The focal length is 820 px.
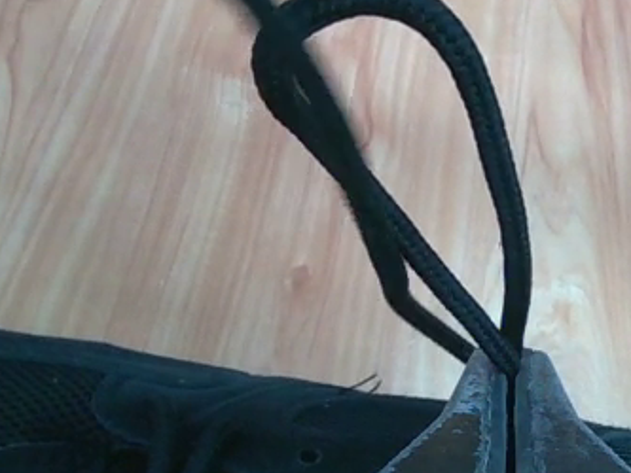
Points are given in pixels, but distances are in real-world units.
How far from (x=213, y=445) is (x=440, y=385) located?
11.7 centimetres

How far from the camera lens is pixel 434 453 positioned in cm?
9.5

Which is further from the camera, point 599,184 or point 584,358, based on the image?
point 599,184

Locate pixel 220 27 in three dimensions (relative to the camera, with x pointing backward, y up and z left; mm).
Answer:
(-300, 71, 30)

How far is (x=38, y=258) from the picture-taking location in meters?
0.251

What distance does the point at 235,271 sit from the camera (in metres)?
0.259

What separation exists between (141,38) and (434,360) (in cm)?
14.2

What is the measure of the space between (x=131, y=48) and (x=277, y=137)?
0.054 m

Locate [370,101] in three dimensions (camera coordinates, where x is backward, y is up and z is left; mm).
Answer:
(-298, 48, -20)

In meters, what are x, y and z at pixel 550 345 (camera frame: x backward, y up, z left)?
(-0.267, -0.037, -0.078)

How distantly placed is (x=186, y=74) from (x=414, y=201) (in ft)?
0.277

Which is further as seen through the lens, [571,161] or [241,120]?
[571,161]

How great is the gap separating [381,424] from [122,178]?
13.9cm

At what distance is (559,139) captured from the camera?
0.309m

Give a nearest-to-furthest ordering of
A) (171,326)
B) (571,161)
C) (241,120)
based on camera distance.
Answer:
(171,326), (241,120), (571,161)

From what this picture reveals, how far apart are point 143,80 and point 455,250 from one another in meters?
0.114

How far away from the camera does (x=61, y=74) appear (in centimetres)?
27.9

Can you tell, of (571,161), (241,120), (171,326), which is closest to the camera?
(171,326)

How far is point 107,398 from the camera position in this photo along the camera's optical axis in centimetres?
16.3

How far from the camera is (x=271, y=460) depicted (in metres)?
0.152

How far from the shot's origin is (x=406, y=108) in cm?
30.0

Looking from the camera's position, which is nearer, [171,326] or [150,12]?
[171,326]

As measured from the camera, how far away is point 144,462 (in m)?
0.157
